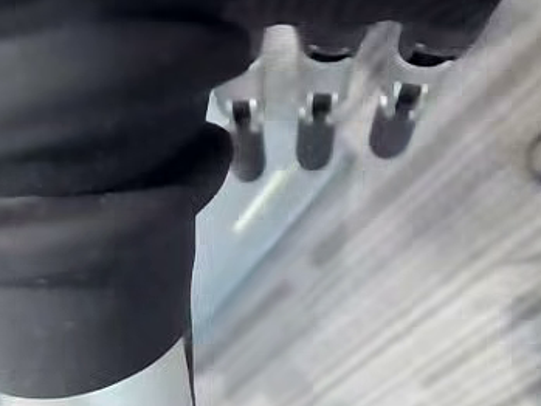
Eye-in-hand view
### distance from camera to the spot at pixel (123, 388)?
Approx. 6.5 centimeters.

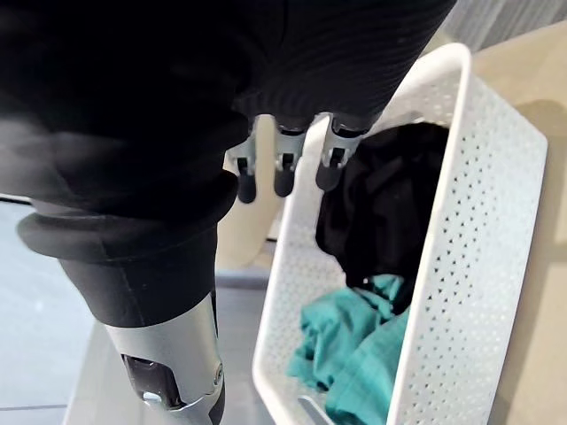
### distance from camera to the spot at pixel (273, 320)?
Approx. 35.3 centimeters.

